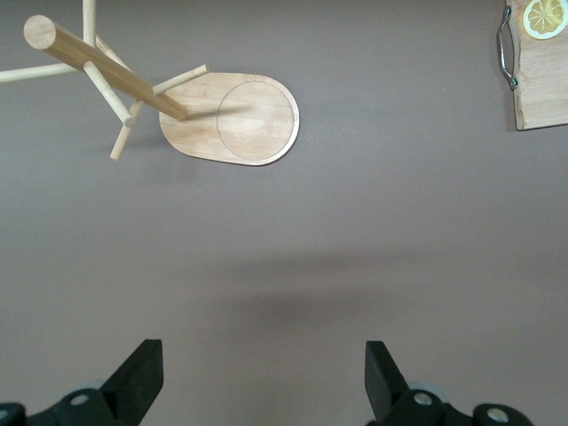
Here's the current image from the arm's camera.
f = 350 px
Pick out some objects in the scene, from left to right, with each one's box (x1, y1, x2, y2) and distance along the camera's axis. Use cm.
- wooden mug tree: [0, 0, 299, 166], 52.9 cm
- wooden serving tray: [506, 0, 568, 130], 48.2 cm

